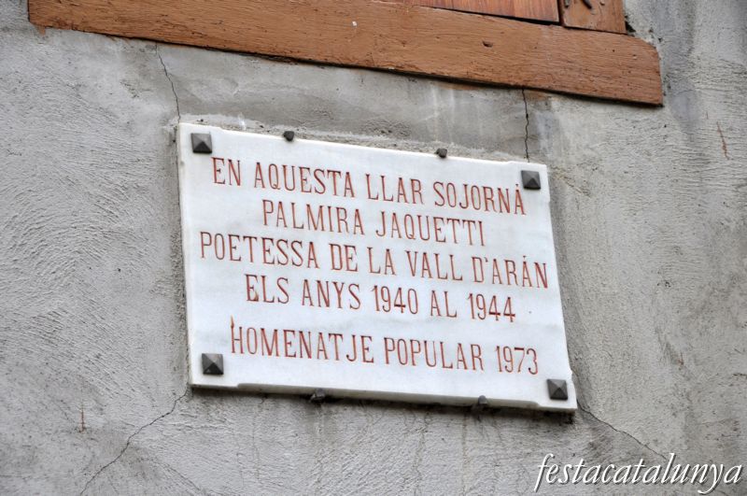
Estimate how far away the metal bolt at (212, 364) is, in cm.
278.3
